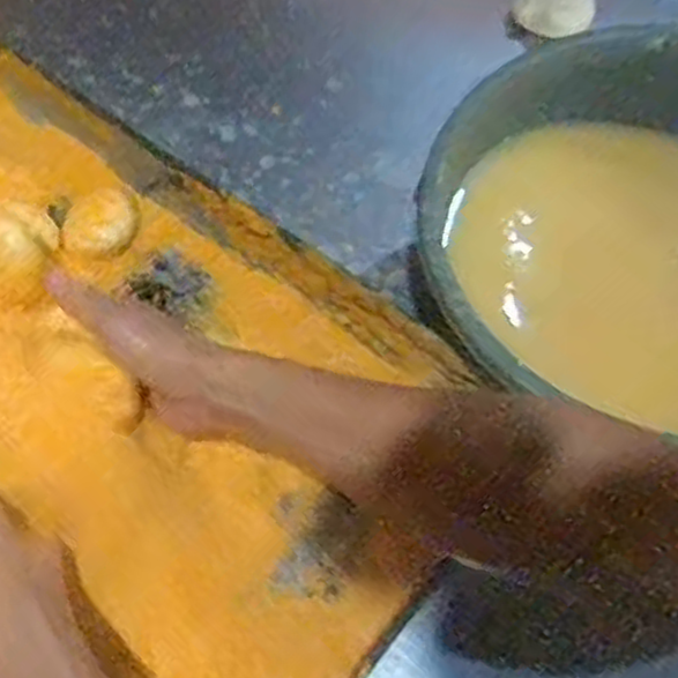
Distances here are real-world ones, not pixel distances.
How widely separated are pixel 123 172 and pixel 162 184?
43mm

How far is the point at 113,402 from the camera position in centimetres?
47.4

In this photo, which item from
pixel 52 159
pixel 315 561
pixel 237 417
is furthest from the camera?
pixel 52 159

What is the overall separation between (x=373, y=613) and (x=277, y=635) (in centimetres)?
6.1

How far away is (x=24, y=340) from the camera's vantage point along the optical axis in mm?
500

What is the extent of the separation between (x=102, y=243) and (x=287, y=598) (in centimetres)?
28.2

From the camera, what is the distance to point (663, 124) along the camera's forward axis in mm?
655

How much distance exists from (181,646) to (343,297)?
0.818 feet

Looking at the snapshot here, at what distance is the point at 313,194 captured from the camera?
0.674 m

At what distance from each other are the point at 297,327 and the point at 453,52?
0.325 metres

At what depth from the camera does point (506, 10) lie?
2.525 feet

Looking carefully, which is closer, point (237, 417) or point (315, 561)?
point (237, 417)

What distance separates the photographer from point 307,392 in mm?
465

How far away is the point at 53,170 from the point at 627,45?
16.76 inches

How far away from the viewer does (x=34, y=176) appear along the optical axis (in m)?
0.651

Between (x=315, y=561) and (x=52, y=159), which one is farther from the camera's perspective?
(x=52, y=159)

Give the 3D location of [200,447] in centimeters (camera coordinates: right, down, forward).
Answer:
(-9.5, 7.3, 55.0)

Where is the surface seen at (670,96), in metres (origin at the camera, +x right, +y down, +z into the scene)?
(0.220, -0.165, 0.644)

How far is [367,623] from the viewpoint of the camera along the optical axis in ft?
1.720

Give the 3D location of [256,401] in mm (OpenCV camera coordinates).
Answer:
(-48, 35, 465)

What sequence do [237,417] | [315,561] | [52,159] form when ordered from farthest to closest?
[52,159] → [315,561] → [237,417]

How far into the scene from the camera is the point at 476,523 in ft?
1.509
